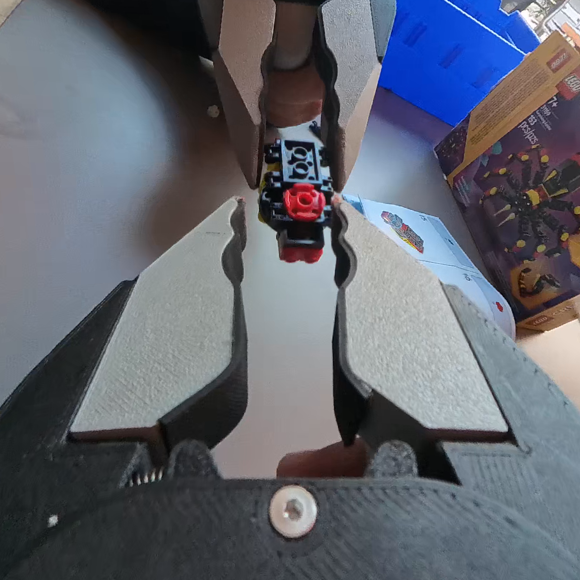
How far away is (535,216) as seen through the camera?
29.7 cm

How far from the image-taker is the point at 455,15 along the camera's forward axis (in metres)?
0.338

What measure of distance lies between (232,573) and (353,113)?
0.520 ft

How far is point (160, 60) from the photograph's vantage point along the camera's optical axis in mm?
266

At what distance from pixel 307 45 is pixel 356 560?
22.7cm

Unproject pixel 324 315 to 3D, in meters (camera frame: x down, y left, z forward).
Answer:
(0.012, -0.020, 0.228)

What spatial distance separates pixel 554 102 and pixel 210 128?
263 millimetres

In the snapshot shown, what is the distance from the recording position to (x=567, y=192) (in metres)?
0.278

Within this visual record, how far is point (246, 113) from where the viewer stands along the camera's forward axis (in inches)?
6.18

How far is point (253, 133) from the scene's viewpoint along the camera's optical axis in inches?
6.16

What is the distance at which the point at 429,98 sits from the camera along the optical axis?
0.424 m

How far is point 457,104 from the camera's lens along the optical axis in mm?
427

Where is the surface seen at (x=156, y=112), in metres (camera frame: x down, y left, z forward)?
(-0.115, 0.086, 0.239)

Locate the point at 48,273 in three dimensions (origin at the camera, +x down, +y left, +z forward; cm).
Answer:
(-0.8, 10.2, 16.8)

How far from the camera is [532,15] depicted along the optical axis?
14.296 feet
